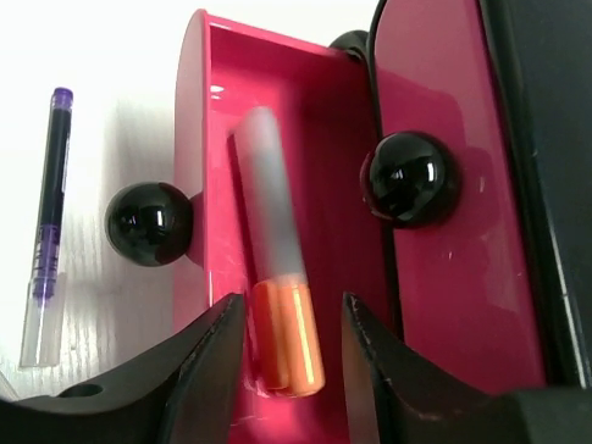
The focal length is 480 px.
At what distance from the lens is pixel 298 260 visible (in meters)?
0.188

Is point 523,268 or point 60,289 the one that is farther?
point 60,289

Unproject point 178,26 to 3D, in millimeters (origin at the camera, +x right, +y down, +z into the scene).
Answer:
(-74, -123, 310)

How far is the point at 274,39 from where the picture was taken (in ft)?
0.675

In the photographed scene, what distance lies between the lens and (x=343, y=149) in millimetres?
232

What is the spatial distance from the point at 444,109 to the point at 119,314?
0.180 meters

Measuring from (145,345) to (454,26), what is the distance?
0.645 feet

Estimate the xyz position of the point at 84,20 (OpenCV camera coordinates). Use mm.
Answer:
(-120, -114, 281)

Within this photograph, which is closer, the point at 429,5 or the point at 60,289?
the point at 429,5

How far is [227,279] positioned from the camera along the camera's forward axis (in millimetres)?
185

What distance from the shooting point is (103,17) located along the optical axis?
0.942 ft

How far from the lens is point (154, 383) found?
77mm

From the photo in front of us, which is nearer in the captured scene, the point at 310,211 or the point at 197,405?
the point at 197,405

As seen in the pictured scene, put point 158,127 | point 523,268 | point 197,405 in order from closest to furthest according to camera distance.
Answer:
point 197,405 < point 523,268 < point 158,127

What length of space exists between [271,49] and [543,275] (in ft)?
0.481

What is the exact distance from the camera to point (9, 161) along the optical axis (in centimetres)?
23.8

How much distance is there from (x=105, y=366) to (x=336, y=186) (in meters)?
0.140

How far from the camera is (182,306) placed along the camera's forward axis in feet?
0.538

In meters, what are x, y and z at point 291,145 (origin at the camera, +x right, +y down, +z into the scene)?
(-0.002, -0.035, 0.221)

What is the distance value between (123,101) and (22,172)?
68 millimetres

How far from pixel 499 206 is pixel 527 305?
0.092 ft

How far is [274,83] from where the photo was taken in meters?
0.224

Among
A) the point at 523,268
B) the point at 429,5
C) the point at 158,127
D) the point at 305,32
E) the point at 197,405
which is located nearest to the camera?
the point at 197,405
